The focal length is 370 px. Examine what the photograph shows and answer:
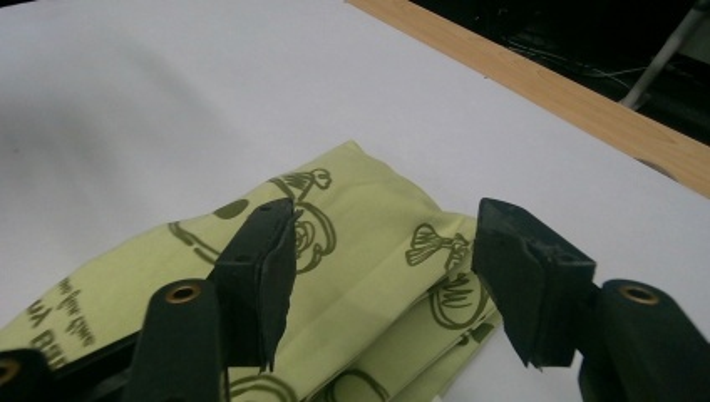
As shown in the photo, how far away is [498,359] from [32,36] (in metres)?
0.480

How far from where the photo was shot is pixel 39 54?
330 mm

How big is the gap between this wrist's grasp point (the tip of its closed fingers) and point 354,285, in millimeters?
55

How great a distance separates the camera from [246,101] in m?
0.296

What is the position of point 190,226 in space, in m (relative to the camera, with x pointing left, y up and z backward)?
(0.069, -0.011, -0.152)

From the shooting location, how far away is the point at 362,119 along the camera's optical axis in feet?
0.943

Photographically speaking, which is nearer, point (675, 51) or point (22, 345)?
point (22, 345)

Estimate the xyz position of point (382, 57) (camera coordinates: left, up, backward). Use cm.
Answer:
(-2.7, 13.7, -34.8)

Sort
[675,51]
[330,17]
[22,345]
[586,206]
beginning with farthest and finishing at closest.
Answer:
[675,51]
[330,17]
[586,206]
[22,345]

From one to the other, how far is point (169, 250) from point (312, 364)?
0.071 metres

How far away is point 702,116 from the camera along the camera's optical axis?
1.398 metres

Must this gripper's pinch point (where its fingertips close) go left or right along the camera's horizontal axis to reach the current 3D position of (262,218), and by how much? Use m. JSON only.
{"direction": "left", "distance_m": 0.031}

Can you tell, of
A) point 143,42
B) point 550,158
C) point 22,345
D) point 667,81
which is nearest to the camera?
point 22,345

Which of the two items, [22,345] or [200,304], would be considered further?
[22,345]

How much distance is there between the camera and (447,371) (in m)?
0.170

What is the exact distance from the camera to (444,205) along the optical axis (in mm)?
234

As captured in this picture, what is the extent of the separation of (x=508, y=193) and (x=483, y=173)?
0.022 meters

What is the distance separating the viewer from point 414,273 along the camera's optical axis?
0.167m

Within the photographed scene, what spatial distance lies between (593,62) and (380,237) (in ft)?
6.182

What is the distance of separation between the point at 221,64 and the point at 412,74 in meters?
0.174

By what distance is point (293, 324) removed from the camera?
0.448 feet

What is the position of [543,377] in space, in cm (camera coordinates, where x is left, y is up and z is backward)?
(-8.9, -8.4, -17.1)

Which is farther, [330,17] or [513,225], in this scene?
[330,17]

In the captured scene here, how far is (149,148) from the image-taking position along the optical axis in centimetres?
25.5

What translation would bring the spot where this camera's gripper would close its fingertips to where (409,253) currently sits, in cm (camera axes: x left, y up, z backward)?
(-1.7, -1.9, -6.1)

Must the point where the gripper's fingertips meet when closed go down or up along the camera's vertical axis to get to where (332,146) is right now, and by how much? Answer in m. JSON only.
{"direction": "up", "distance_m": 0.046}

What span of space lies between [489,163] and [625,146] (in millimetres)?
147
